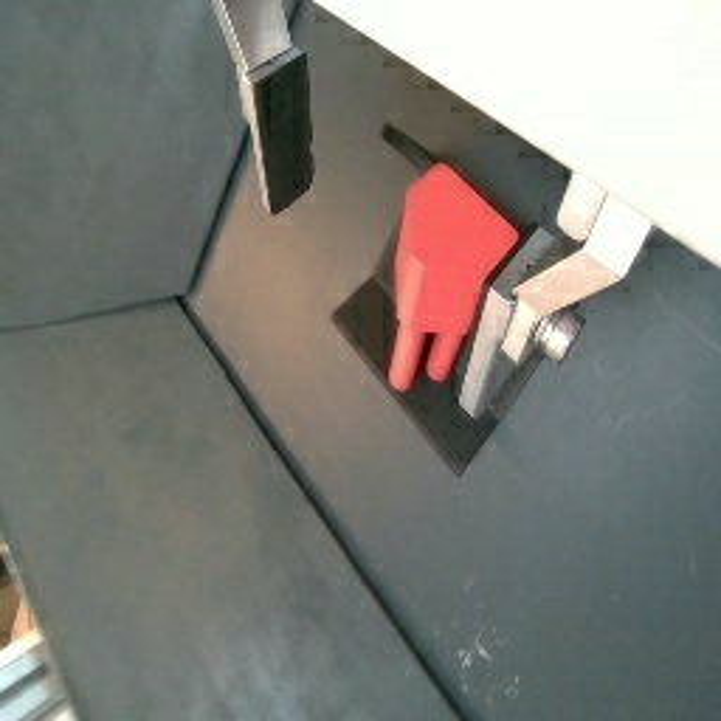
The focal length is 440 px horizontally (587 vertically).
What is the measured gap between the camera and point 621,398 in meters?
0.257

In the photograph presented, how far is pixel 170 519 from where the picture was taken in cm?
36.7

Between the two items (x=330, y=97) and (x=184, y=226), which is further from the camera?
(x=184, y=226)

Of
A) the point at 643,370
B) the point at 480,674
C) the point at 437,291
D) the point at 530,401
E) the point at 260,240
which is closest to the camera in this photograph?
the point at 437,291

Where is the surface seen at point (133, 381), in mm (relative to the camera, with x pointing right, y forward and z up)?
(-206, 412, -15)

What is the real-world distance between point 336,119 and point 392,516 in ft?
0.773

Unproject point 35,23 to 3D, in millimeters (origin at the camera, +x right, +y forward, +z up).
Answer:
(-241, 332, 192)

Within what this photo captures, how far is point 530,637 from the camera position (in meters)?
0.297

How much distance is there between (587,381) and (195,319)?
1.146ft

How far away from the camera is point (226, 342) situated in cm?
42.0

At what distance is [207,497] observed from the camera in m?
0.374

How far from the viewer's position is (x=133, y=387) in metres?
0.410

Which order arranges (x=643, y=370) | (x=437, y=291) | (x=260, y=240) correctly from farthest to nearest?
(x=260, y=240) → (x=643, y=370) → (x=437, y=291)

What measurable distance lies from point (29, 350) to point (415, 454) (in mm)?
378

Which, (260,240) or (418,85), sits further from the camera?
(260,240)

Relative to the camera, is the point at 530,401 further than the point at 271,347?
No

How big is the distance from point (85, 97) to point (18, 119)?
0.192 ft

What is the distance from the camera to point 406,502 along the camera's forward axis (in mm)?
336

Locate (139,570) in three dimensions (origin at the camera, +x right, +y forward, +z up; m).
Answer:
(-0.172, 0.353, -0.128)

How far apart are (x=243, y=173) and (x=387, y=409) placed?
205 mm

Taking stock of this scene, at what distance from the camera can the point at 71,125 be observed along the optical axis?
363 mm

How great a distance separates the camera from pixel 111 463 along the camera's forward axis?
384 millimetres

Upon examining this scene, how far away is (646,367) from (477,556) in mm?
143
